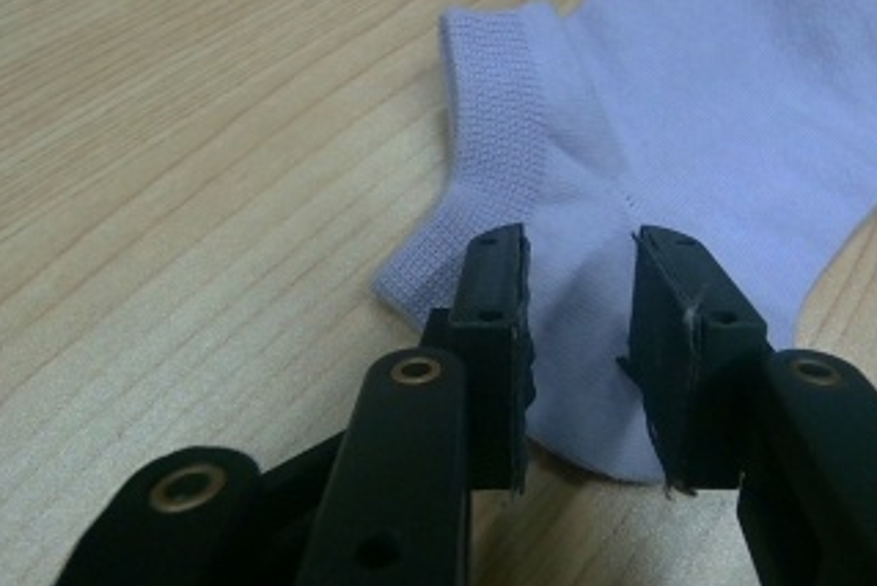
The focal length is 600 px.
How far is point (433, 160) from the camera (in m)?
0.125
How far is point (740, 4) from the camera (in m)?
0.149
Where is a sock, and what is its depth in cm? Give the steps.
Pixel: (721, 108)
Edges: (537, 3), (847, 235)
Span in the image = √((847 − 537)² + (235 − 3)²) = 387 px
Physical span ≈ 8.2 cm
Distance = focal length × physical span / span in the image = 600 × 8.2 / 387 = 12.7 cm
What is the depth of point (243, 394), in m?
0.102
